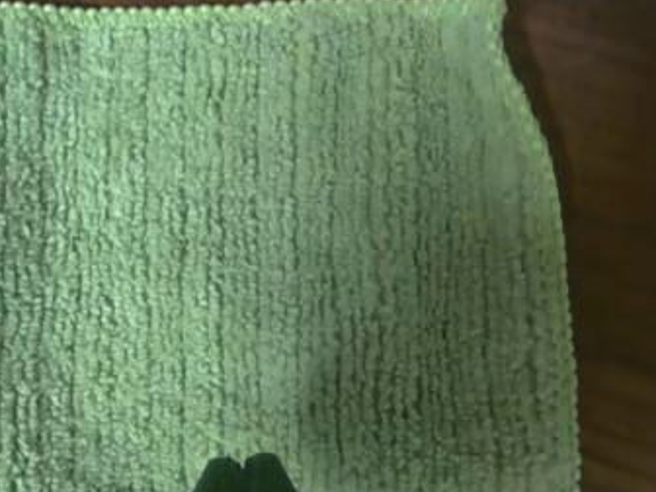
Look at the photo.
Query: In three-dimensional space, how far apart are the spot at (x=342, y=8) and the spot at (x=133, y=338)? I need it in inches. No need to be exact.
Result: 3 in
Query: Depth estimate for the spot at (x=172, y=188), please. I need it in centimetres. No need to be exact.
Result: 12 cm
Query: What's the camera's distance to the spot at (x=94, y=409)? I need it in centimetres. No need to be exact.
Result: 12 cm
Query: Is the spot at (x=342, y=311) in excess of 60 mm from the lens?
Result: Yes
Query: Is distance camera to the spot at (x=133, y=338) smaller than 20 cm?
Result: Yes
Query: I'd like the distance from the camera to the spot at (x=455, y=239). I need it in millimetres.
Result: 126 mm
